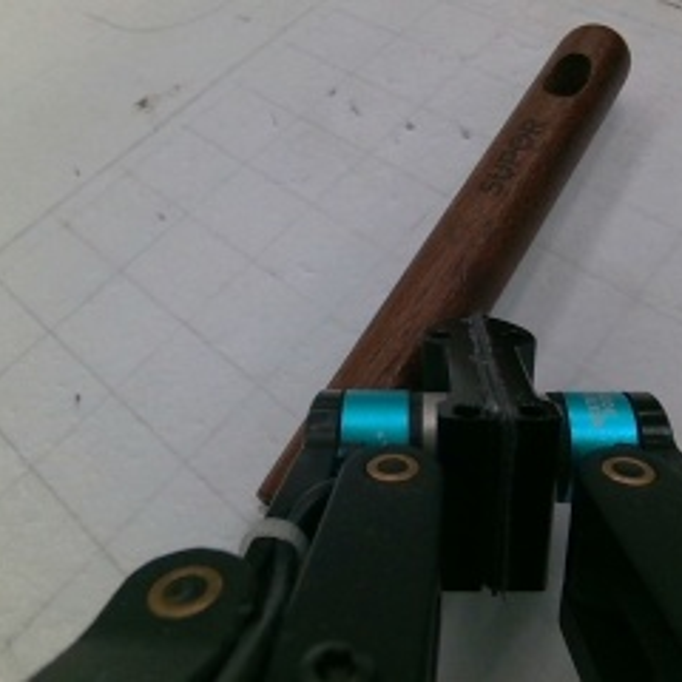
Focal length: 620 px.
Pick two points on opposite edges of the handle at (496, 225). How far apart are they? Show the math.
True size ≈ 1.6 cm
Opposite edges: (454, 197), (527, 246)
Size in the image = sqrt((527 - 454)^2 + (246 - 197)^2) = 88 px
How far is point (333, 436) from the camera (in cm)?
8.0
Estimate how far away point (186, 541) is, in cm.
10.8
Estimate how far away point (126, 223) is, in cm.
14.7
